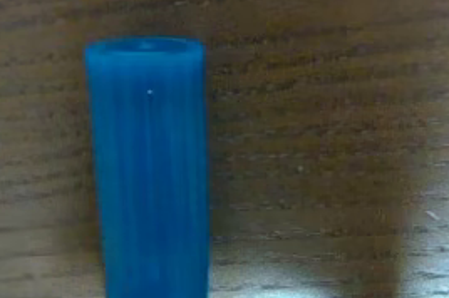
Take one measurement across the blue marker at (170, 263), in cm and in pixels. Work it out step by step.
Actual size ≈ 1.4 cm
Opposite edges: (104, 265), (208, 262)
Apparent size = sqrt((208 - 104)^2 + (265 - 262)^2) = 104 px
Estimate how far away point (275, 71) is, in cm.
7.1
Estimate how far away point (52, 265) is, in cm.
8.5
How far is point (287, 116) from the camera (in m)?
0.074
